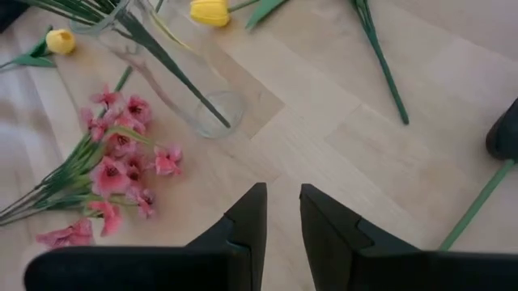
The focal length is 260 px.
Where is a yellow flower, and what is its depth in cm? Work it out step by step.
Pixel: (60, 39)
Edge pixels: (46, 41), (74, 41)
Span in the image = 74 - 46 = 28 px
Real span ≈ 4.1 cm
Depth = focal length * real span / span in the image = 260 * 4.1 / 28 = 38.1 cm
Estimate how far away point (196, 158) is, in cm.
26.3
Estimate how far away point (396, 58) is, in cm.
23.1
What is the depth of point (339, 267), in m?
0.07
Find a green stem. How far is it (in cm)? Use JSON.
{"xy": [490, 187], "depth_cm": 17.2}
